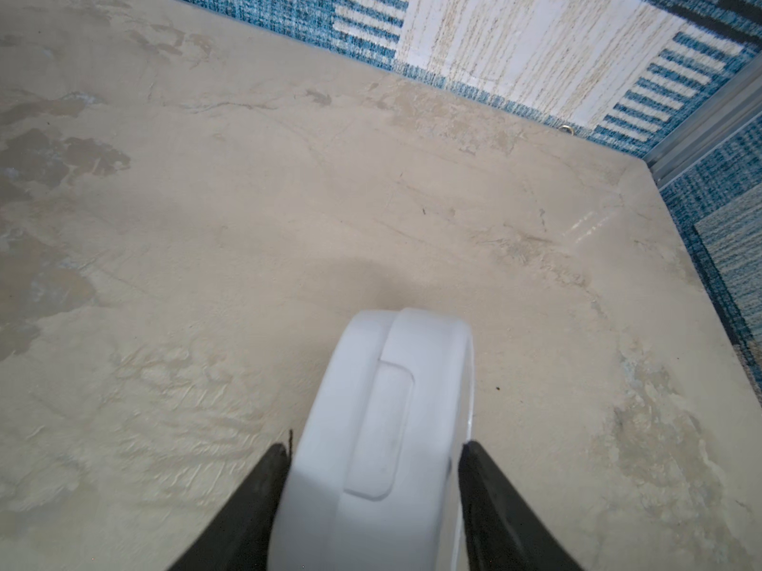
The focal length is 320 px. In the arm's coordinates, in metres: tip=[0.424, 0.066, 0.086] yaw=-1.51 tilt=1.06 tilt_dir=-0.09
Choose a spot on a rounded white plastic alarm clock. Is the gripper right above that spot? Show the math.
Rounded white plastic alarm clock: at (385, 396)
Where the gripper would land: (377, 465)
Offset right in the image ≈ -0.003 m
Offset up in the image ≈ 0.014 m
Image right, in the arm's axes = (cos(yaw), sin(yaw)) = (cos(-1.51), sin(-1.51)) = (0.061, -0.998)
Image up, in the arm's axes = (-sin(yaw), cos(yaw)) = (0.998, 0.061)
Move = offset right × image right + offset up × image up = -0.003 × (0.061, -0.998) + 0.014 × (0.998, 0.061) = (0.014, 0.004) m
Goal = tip + move = (0.424, 0.066) + (0.014, 0.004) = (0.438, 0.070) m
Distance to move = √(0.014² + 0.004²) = 0.015 m
Lined up (within 0.02 m)? 0.015 < 0.02, so yes
